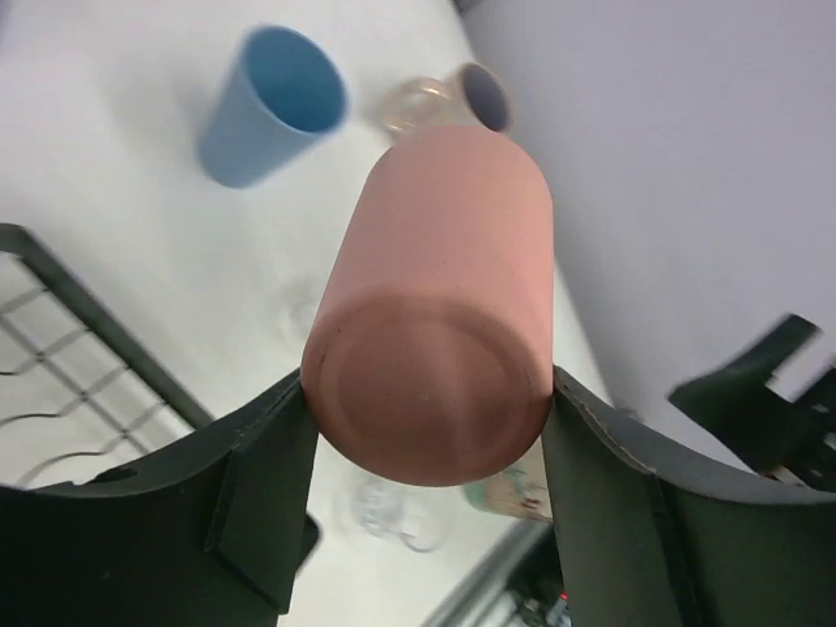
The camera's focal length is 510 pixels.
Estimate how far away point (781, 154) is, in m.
0.610
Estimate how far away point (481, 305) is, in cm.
11.2
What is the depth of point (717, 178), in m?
0.663
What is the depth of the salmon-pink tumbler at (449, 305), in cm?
12.6
